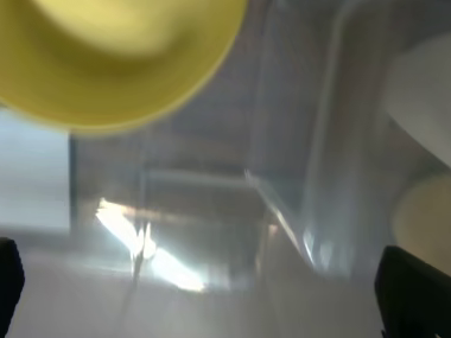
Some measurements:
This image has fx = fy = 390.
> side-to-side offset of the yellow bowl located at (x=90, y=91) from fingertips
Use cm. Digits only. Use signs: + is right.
-4.6
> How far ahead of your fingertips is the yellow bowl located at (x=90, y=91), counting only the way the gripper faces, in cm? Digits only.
9.1
